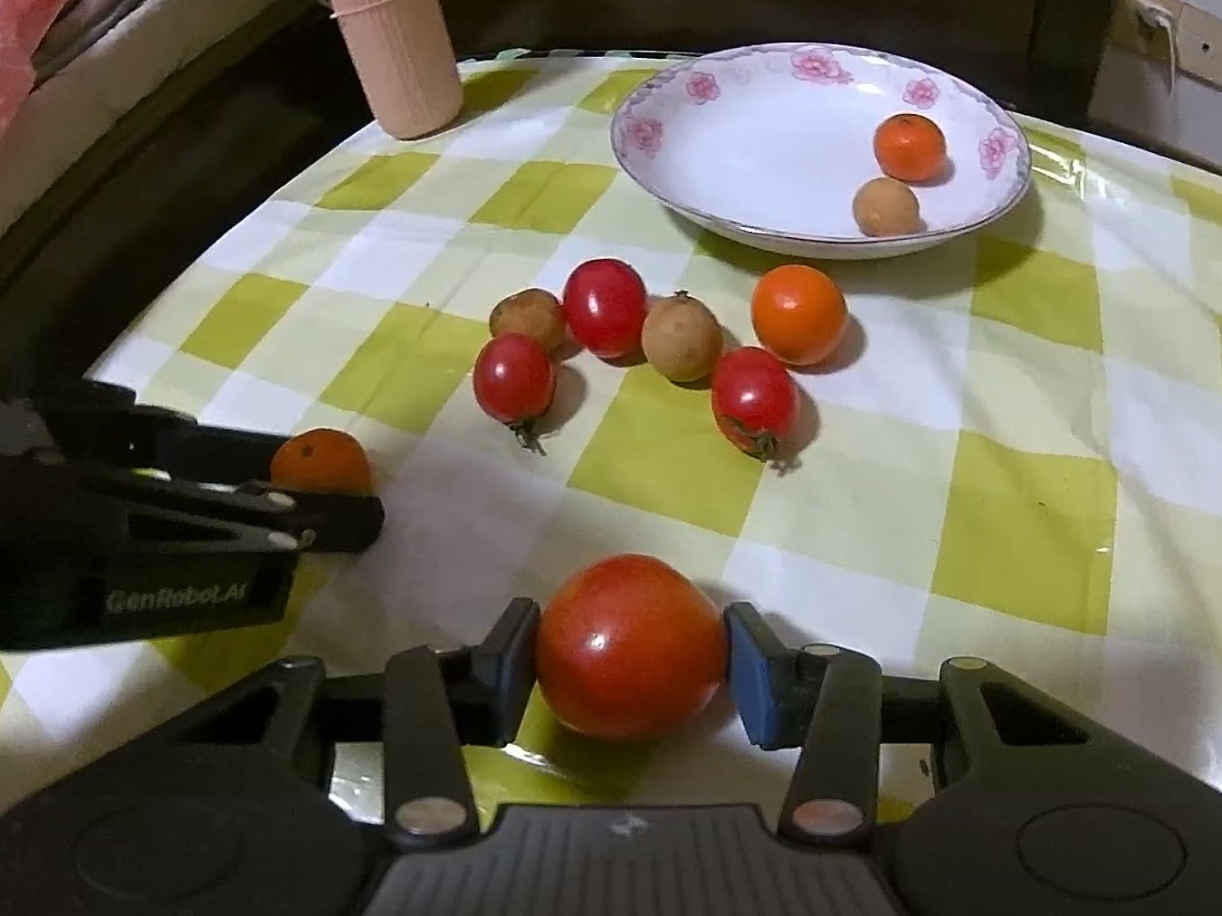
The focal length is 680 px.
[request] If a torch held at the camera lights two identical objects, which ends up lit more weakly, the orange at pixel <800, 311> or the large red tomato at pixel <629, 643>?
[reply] the orange
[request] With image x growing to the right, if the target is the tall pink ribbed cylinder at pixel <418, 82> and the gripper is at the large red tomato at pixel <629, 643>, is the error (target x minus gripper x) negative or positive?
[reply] negative
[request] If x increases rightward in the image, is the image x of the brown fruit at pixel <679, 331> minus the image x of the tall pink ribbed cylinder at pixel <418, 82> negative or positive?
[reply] positive
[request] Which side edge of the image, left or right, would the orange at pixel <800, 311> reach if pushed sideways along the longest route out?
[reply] left
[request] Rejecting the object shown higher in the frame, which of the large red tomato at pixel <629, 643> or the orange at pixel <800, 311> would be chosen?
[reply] the large red tomato
